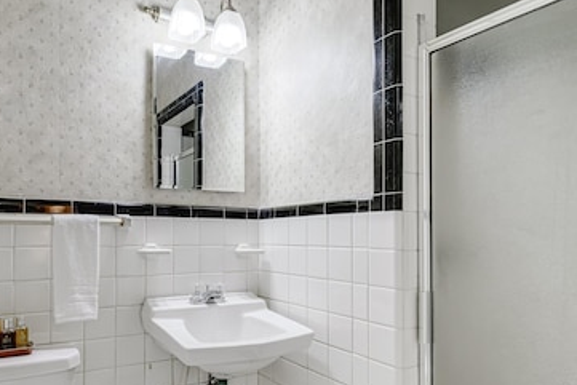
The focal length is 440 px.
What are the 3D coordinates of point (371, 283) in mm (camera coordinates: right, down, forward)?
(257, 297, 1450)

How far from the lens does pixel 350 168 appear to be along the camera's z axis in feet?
5.17

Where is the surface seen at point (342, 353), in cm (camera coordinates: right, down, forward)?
(18, 56, 152)

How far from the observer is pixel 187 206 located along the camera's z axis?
70.7 inches

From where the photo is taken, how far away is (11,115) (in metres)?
1.46

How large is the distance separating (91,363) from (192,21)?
53.3 inches

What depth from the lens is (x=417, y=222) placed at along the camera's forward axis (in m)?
1.46

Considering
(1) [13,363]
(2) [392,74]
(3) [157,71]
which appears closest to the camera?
(1) [13,363]

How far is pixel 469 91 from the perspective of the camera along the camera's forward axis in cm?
140

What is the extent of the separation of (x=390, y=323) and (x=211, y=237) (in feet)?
2.70

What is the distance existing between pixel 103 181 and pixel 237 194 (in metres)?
0.58

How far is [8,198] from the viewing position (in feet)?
4.63

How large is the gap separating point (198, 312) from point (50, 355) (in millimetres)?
565

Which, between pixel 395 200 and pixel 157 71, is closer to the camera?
pixel 395 200

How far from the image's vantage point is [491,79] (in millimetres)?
1357

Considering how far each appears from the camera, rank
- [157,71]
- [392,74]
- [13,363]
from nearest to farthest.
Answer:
[13,363] < [392,74] < [157,71]

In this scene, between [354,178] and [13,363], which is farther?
[354,178]

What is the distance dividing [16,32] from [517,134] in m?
1.60

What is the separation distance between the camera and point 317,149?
1726mm

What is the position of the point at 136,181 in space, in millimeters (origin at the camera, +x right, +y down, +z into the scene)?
(-601, -43, 1695)

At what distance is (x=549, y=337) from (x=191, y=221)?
1.24 m

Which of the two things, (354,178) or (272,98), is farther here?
(272,98)

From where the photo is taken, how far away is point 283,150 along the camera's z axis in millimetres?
1904
